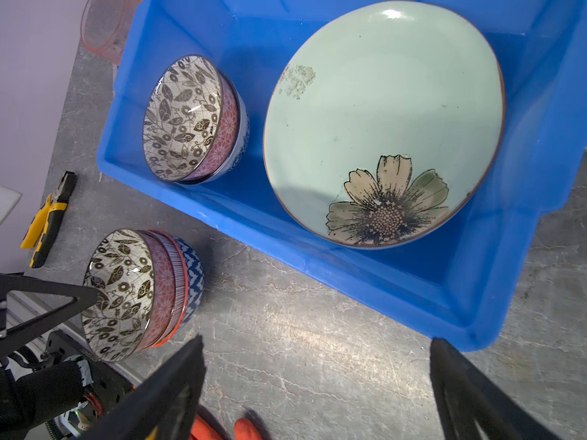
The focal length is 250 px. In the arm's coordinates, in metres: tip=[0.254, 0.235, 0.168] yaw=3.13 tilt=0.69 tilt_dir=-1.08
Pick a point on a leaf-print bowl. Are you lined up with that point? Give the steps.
Leaf-print bowl: at (191, 130)
Where the gripper would land if lowered straight down: (374, 288)
Error right in the picture: about -0.200 m
Error up in the picture: about 0.165 m
Picture right, in the arm's axes = (cos(yaw), sin(yaw)) = (cos(3.13), sin(3.13)) = (-1.000, 0.012)
Picture up, in the arm's axes = (-sin(yaw), cos(yaw)) = (-0.012, -1.000)
Move = error right * picture right + error up * picture up = -0.200 * (-1.000, 0.012) + 0.165 * (-0.012, -1.000) = (0.198, -0.167) m
New position = tip + move = (0.254, 0.235) + (0.198, -0.167) = (0.452, 0.068) m
Length of the move = sqrt(0.198^2 + (-0.167)^2) = 0.259 m
Lined up (within 0.02 m)? 0.259 >= 0.02, so no
